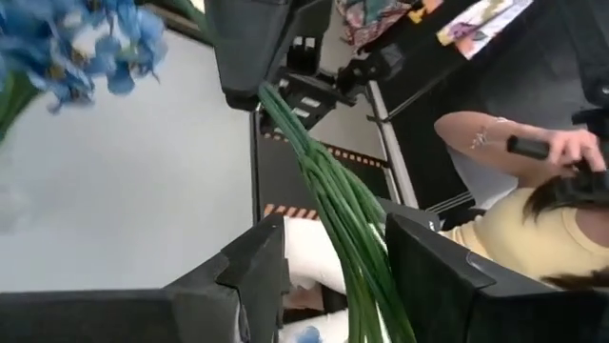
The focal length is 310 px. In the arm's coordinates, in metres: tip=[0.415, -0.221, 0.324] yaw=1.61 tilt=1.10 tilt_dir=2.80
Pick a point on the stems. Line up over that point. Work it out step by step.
Stems: at (332, 199)
Going straight down, the gripper lands at: (336, 228)
Gap right in the image ≈ -0.009 m
Gap up in the image ≈ 0.004 m
Image right, in the arm's axes = (cos(yaw), sin(yaw)) = (cos(1.61), sin(1.61)) = (-0.039, 0.999)
Image up, in the arm's axes = (-sin(yaw), cos(yaw)) = (-0.999, -0.039)
Move = gap right × image right + gap up × image up = -0.009 × (-0.039, 0.999) + 0.004 × (-0.999, -0.039) = (-0.004, -0.009) m
New position = tip + move = (0.415, -0.221) + (-0.004, -0.009) = (0.411, -0.230) m
Length of the move = √((-0.004)² + (-0.009)²) = 0.010 m
Lined up before the move (within 0.02 m)? 0.010 < 0.02, so yes
